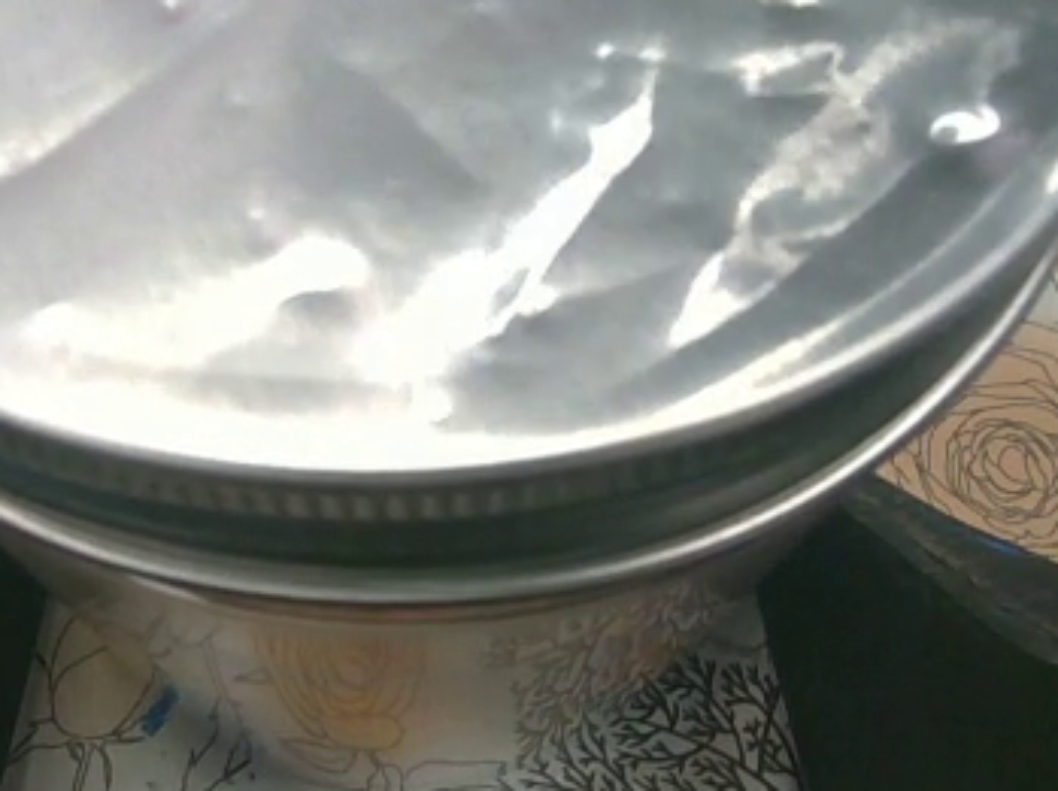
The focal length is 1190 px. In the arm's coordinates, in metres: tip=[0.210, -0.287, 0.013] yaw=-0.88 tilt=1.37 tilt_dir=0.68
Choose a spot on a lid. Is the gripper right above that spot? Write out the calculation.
Lid: at (380, 25)
Where the gripper would land: (401, 451)
Error right in the image ≈ -0.003 m
Error up in the image ≈ -0.013 m (measured in the arm's xy plane; from this camera angle, the point appears above the landing spot)
Image right, in the arm's axes = (cos(yaw), sin(yaw)) = (cos(-0.88), sin(-0.88)) = (0.637, -0.771)
Image up, in the arm's axes = (-sin(yaw), cos(yaw)) = (0.771, 0.637)
Move = error right · image right + error up · image up = -0.003 · (0.637, -0.771) + (-0.013) · (0.771, 0.637) = (-0.012, -0.006) m
New position = tip + move = (0.210, -0.287) + (-0.012, -0.006) = (0.198, -0.293) m
Length of the move = √((-0.012)² + (-0.006)²) = 0.013 m
Lined up (within 0.02 m)? 0.013 < 0.02, so yes
